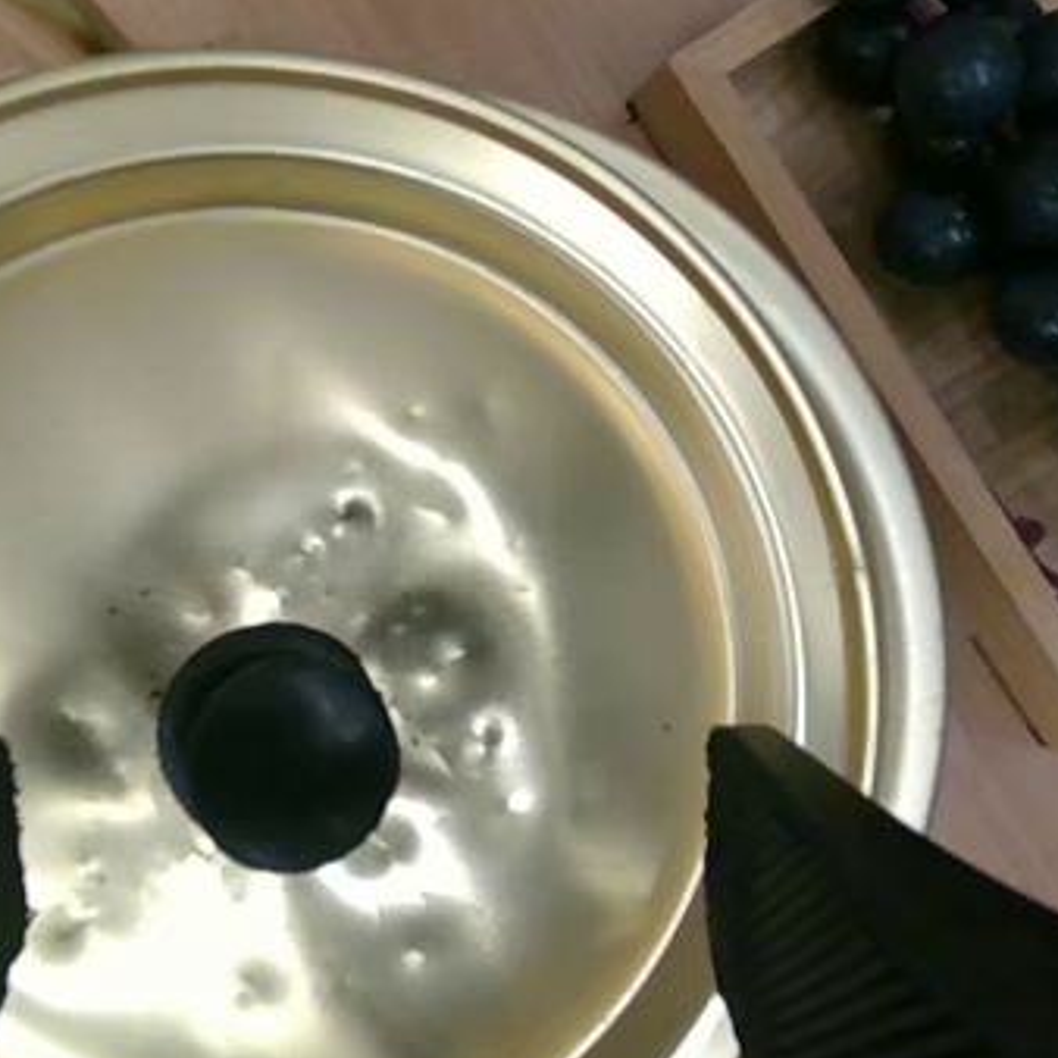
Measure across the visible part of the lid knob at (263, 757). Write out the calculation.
Real size ≈ 2.5 cm
Edges: (184, 805), (377, 689)
Size in pixels = √((377 − 184)² + (805 − 689)²) = 225 px
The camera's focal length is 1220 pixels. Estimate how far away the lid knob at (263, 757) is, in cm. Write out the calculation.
Distance = focal length × real size / size in pixels = 1220 × 2.5 / 225 = 13.6 cm
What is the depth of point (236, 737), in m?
0.134
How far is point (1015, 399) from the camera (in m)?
0.248
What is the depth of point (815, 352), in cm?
17.4
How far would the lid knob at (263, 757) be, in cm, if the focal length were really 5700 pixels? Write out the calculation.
Distance = focal length × real size / size in pixels = 5700 × 2.5 / 225 = 63.3 cm
